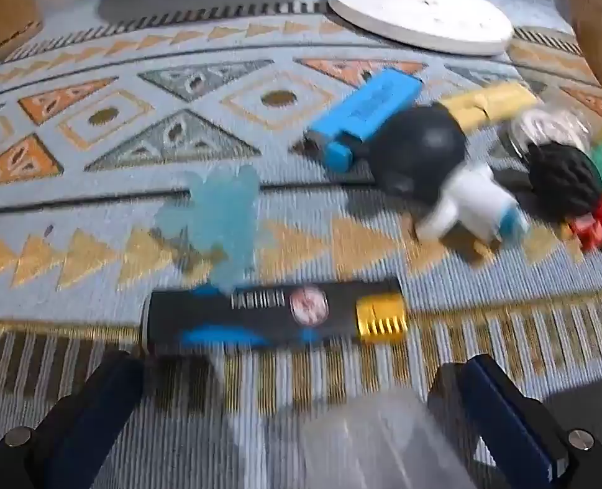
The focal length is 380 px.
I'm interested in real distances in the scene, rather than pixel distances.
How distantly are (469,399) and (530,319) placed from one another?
1.80 inches

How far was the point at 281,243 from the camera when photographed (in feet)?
0.460

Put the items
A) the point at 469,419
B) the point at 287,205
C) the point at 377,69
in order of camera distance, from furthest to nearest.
1. the point at 377,69
2. the point at 287,205
3. the point at 469,419

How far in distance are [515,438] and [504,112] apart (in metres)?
0.171

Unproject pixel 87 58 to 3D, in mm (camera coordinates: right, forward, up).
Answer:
(-161, 231, 141)

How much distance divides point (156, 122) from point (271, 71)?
0.075m

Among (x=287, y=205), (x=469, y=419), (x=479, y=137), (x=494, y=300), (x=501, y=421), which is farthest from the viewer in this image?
(x=479, y=137)

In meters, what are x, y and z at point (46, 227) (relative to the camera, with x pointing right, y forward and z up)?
(-0.113, 0.143, 0.008)

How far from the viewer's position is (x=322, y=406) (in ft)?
0.352

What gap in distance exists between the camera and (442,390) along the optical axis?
109mm

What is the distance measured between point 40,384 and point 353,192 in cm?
14.2

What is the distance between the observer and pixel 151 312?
0.369 ft

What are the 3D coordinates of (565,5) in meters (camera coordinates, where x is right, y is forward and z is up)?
(0.325, 0.316, 0.294)

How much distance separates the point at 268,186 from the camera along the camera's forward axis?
156mm

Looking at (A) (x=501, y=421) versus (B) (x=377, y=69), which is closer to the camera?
(A) (x=501, y=421)

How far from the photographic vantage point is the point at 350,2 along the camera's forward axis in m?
0.240

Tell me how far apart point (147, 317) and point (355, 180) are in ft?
0.324

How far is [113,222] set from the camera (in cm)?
14.4

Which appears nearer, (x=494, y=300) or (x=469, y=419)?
(x=469, y=419)

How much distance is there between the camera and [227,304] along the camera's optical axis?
114 millimetres

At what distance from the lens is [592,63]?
7.73 inches
